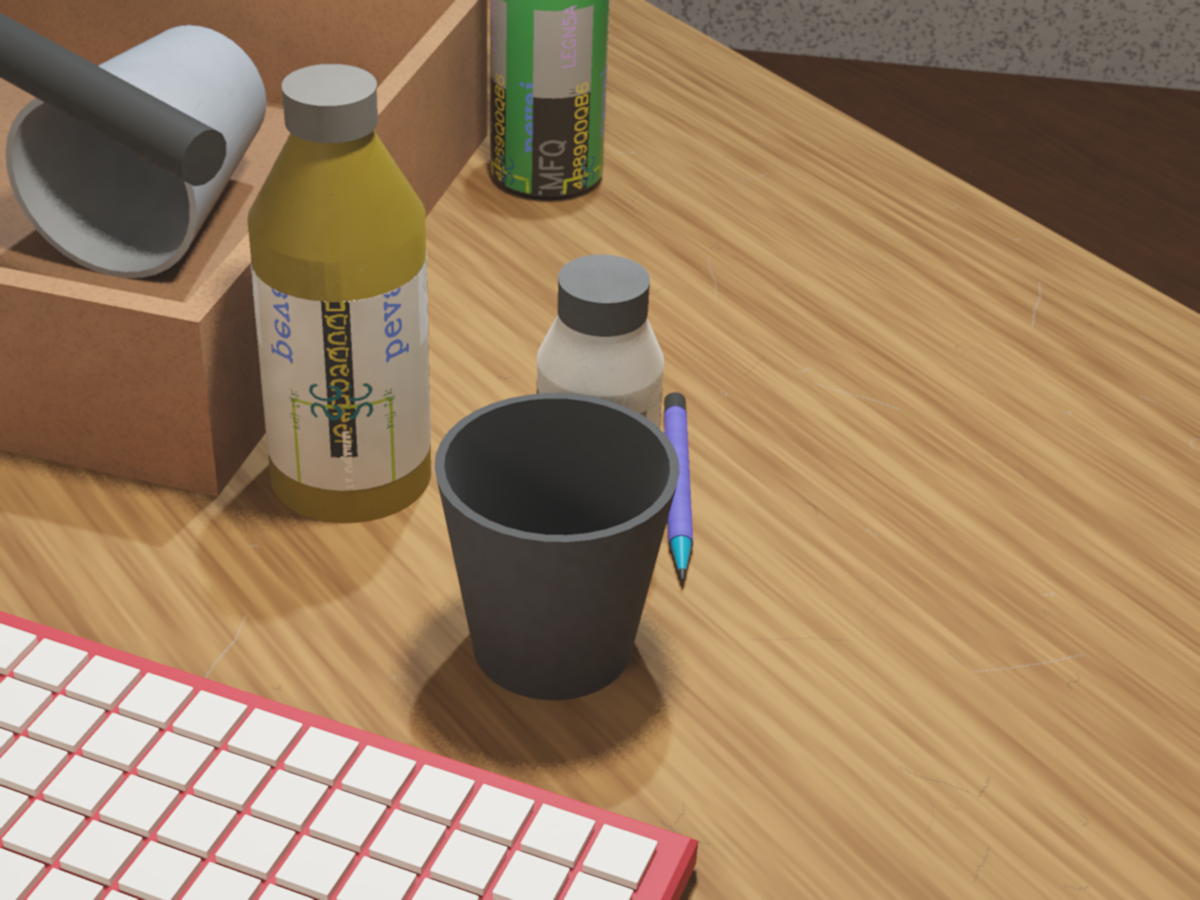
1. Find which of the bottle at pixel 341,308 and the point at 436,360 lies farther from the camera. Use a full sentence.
Looking at the bottle at pixel 341,308 and the point at 436,360, the one further back is the point at 436,360.
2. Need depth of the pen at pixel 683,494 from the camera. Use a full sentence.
The photo places the pen at pixel 683,494 at a depth of 66.5 cm.
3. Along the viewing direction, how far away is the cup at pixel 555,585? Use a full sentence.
The photo places the cup at pixel 555,585 at a depth of 55.1 cm.
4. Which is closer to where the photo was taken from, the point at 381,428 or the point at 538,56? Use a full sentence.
Out of the point at 381,428 and the point at 538,56, closest to the camera is the point at 381,428.
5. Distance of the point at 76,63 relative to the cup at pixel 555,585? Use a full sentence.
The 3D distance between the cup at pixel 555,585 and the point at 76,63 comes to 28.4 cm.
